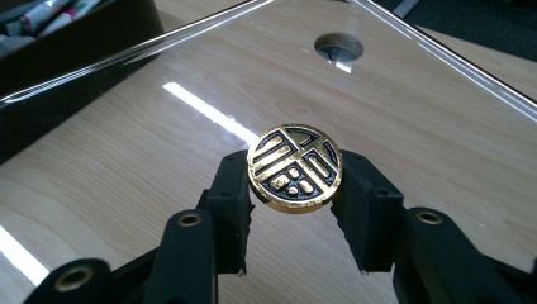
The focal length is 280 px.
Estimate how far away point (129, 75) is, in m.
0.256
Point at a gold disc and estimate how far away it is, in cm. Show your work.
Pixel: (295, 158)
Endpoints: (248, 168), (342, 168)
Apparent size = 342 - 248 = 94 px
Physical size: about 3.1 cm
Depth = focal length * physical size / apparent size = 280 * 3.1 / 94 = 9.2 cm
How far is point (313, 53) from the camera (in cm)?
27.4
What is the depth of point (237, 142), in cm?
21.3
